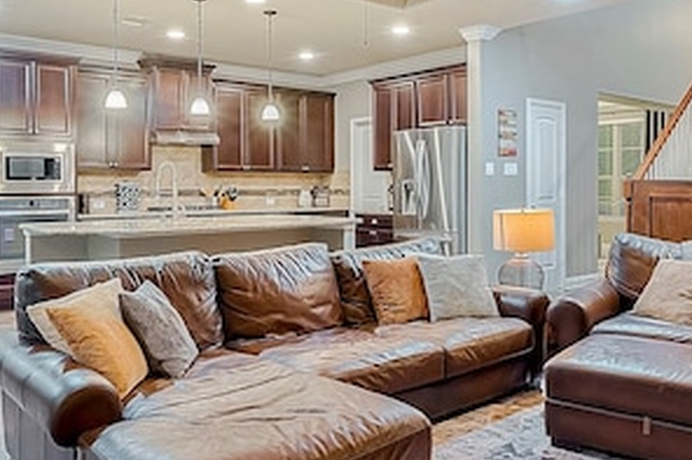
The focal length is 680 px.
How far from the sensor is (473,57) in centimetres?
623

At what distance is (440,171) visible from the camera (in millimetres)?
6632

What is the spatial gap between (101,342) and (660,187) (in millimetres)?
4846

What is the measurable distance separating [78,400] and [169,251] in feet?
11.4

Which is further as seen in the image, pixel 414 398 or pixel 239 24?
pixel 239 24

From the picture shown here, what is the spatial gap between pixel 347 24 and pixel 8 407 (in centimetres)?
433

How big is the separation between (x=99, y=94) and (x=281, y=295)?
486 cm

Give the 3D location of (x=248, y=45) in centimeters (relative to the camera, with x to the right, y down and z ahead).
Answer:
(-103, -202, 731)

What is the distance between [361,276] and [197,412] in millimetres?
1774

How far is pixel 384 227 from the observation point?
7.73m

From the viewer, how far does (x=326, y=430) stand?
221 centimetres

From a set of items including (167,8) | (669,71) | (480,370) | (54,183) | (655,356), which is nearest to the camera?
(655,356)

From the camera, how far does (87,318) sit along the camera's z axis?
2.72 m

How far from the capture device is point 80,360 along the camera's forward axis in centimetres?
267

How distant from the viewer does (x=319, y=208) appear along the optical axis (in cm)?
930

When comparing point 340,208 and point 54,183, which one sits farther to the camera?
point 340,208

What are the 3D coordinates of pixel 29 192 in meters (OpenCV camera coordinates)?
(-3.06, -0.40, 6.97)

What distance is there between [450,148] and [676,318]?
3.42 meters

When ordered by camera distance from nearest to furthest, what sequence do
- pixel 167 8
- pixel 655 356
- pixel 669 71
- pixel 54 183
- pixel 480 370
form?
1. pixel 655 356
2. pixel 480 370
3. pixel 167 8
4. pixel 54 183
5. pixel 669 71

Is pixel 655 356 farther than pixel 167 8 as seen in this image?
No

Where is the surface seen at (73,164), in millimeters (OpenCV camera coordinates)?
(-2762, -708, 7239)

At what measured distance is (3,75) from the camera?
679 centimetres

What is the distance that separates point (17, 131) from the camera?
6911mm
